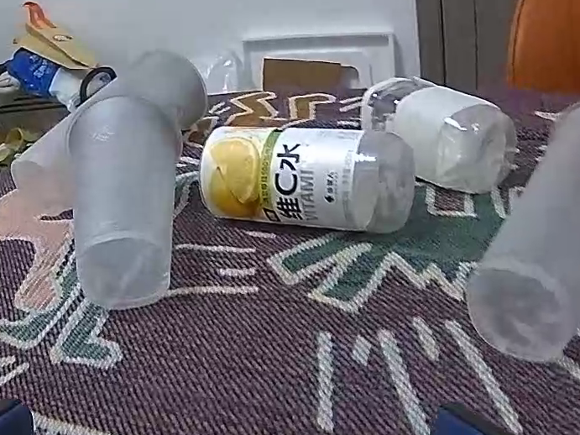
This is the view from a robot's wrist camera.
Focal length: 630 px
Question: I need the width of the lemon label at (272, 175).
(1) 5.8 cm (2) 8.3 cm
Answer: 1

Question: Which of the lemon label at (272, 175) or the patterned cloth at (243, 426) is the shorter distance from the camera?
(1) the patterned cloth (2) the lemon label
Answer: 1

